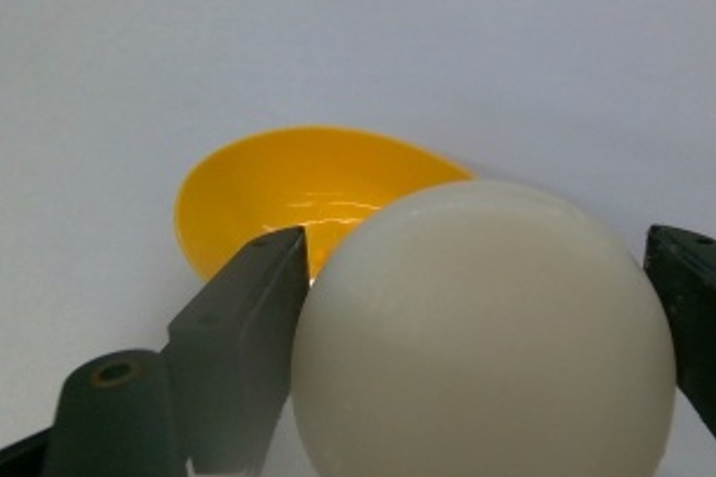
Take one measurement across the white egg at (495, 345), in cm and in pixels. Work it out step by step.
Actual span ≈ 5.9 cm
Edges: (296, 345), (670, 345)
Span in pixels = 670 - 296 = 374 px
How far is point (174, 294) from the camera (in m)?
0.22
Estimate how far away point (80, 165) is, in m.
0.27
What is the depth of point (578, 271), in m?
0.07
